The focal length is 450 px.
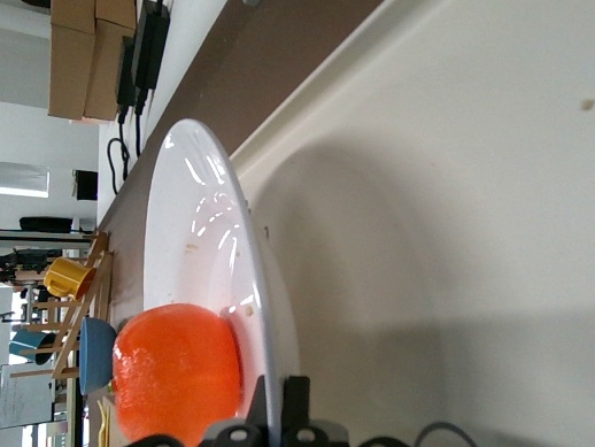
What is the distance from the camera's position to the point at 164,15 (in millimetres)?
595

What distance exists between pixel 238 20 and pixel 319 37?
132 millimetres

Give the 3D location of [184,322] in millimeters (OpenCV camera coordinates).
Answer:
(-52, 46, 206)

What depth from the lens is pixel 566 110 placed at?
0.115m

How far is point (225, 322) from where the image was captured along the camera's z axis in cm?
22.5

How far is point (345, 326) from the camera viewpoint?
0.635ft

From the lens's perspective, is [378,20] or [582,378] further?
[378,20]

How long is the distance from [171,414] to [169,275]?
0.377ft

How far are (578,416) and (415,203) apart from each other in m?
0.084

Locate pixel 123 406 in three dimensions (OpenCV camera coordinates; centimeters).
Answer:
(-7.5, 7.9, 19.0)

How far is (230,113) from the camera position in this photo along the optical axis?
1.124 ft

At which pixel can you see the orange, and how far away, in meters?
[175,374], 0.190 meters

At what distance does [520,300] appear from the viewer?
4.84 inches

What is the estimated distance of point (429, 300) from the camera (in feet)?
0.502

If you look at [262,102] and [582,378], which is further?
[262,102]

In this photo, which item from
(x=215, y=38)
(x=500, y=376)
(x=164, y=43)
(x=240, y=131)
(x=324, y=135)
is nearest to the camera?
(x=500, y=376)

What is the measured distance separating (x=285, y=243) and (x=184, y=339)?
3.04 inches

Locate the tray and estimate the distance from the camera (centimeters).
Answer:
(496, 194), 13.3 centimeters

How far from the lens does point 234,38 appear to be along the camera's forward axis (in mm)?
343
